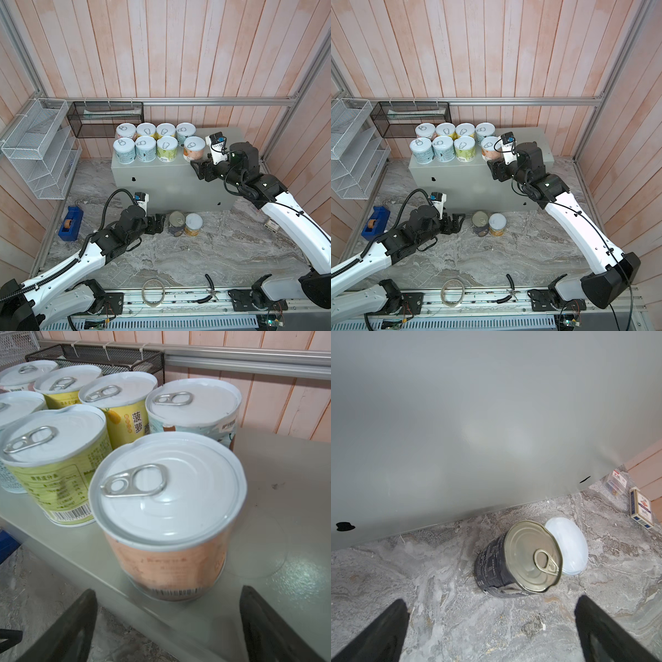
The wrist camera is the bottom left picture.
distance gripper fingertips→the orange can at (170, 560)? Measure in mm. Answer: Straight-line range from the fingertips to the orange can at (170, 560): 33 mm.
